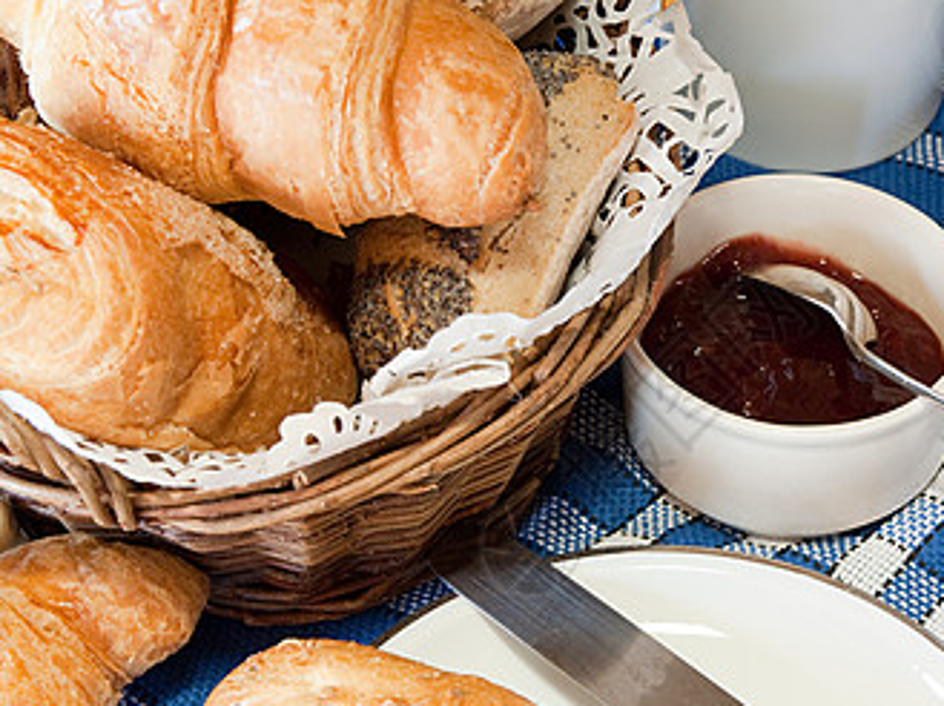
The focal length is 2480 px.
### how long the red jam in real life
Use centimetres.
It comes to about 7.4 cm.

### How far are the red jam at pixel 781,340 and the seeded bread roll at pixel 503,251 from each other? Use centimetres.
approx 8.3 cm

